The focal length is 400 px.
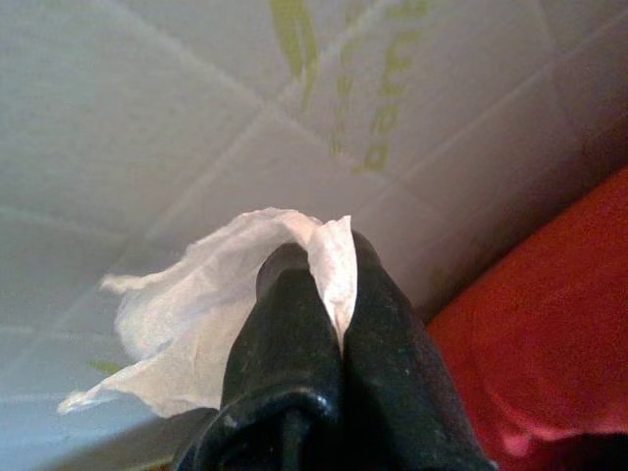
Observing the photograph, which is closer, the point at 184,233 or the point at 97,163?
the point at 97,163

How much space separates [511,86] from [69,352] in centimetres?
35.2

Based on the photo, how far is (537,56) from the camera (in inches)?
7.74

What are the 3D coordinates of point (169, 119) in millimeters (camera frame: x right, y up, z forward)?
(-59, 47, 161)

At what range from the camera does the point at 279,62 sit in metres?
0.156

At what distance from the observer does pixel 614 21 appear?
19.2 cm

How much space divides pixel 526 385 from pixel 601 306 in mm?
92

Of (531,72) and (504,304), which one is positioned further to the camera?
(504,304)

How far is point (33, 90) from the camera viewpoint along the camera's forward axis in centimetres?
13.6

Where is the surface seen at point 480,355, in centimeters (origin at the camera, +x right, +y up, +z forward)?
(13.0, -9.4, 30.5)

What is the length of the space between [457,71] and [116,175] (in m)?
0.167

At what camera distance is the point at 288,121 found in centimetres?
18.0

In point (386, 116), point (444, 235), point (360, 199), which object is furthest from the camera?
point (444, 235)

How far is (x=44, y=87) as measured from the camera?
136 mm

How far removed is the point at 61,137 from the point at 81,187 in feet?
0.090

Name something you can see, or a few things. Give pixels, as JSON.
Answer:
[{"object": "crumpled white tissue", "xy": [211, 314]}]

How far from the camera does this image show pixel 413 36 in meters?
0.166

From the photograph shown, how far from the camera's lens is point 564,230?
0.243 meters
